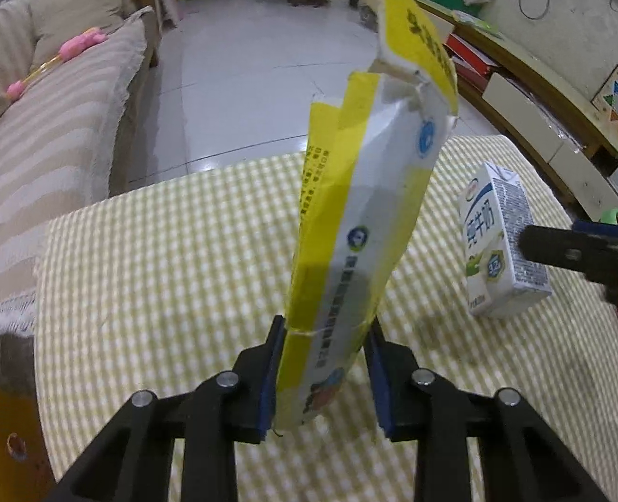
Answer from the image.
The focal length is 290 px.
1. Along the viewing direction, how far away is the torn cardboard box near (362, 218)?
6.7 cm
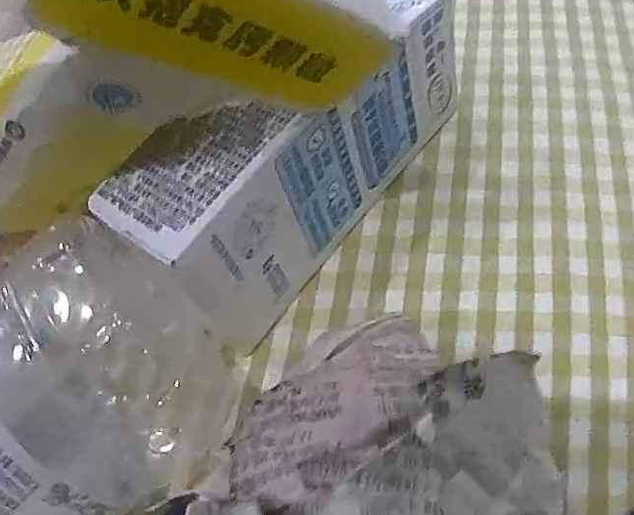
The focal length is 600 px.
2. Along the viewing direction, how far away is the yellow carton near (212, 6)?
9.8 cm
